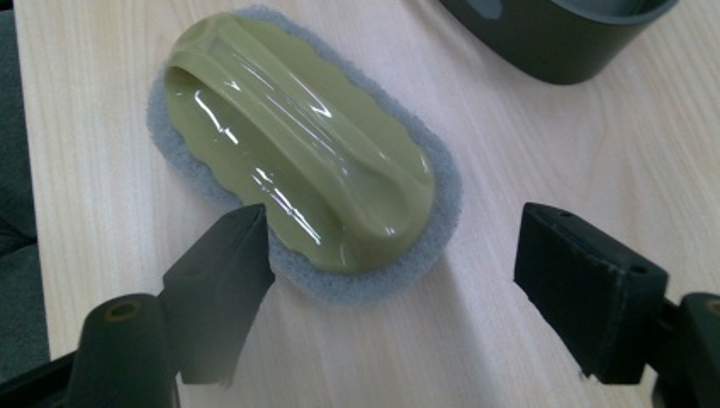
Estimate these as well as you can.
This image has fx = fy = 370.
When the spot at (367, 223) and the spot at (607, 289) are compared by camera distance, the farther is the spot at (367, 223).
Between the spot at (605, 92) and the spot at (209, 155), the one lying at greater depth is the spot at (605, 92).
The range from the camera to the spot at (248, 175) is 0.135 metres.
